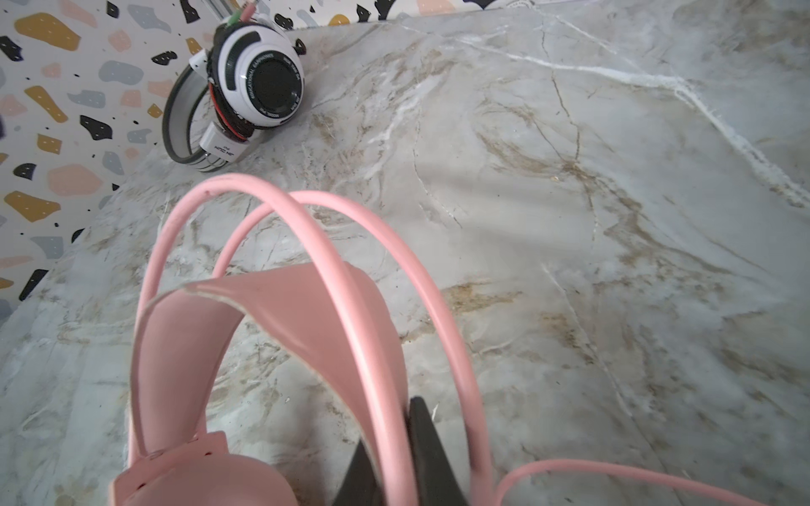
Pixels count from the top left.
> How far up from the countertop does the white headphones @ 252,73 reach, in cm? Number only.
10
